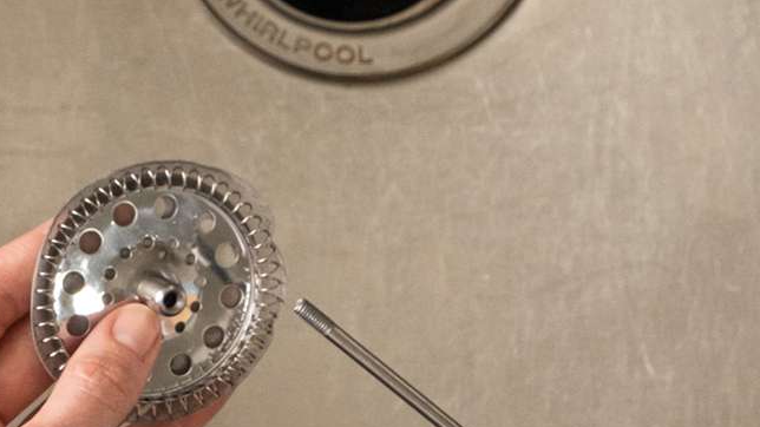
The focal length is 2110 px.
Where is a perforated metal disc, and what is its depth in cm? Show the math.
Position in the image: (168, 273)
Opposite edges: (50, 228), (273, 327)
Apparent span = sqrt((273 - 50)**2 + (327 - 228)**2) = 244 px
Real span ~ 8.9 cm
Depth = focal length * real span / apparent span = 2110 * 8.9 / 244 = 77.0 cm
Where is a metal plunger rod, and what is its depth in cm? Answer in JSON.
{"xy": [446, 422], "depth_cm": 77.7}
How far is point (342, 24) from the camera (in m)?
0.889
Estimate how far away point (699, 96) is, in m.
0.901
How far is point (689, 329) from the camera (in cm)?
90.4
